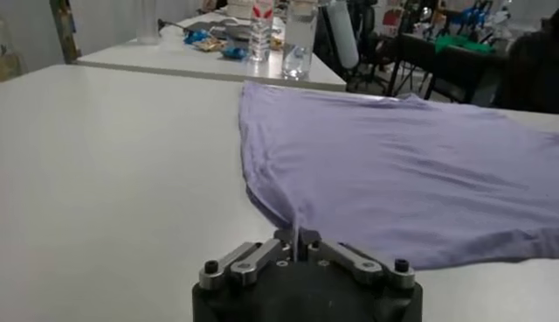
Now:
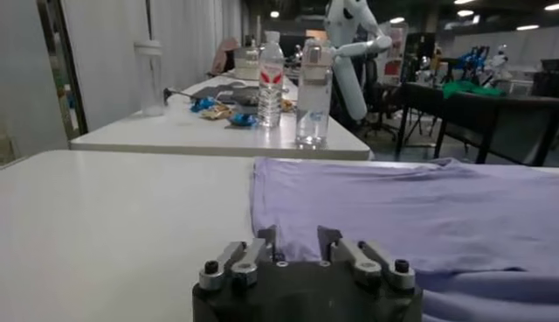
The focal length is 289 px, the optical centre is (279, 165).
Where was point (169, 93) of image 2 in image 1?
[163, 24]
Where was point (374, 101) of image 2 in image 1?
[368, 52]
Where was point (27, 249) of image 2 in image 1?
[68, 128]
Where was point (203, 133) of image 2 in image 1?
[197, 61]
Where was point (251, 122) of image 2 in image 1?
[241, 56]
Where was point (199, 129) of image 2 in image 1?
[193, 58]
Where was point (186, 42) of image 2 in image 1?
out of view
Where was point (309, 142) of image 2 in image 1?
[293, 74]
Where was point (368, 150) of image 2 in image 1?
[344, 84]
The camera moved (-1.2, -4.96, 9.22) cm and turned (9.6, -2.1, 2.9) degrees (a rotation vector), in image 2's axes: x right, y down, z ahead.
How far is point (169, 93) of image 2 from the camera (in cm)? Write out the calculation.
Same point in image 1: (163, 24)
Lens distortion: small
Corrected for the turn = (163, 24) rotated by (-9.6, 2.1, -2.9) degrees = (177, 87)
Shift in x = 177 - 169 = 8 px, too small to triangulate
Depth by eye ≈ 94.5 cm
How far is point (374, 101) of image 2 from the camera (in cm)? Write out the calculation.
Same point in image 1: (368, 52)
Lens distortion: small
Corrected for the turn = (368, 52) rotated by (-9.6, 2.1, -2.9) degrees = (370, 100)
Shift in x = 370 - 374 = -4 px, too small to triangulate
Depth by eye ≈ 366.9 cm
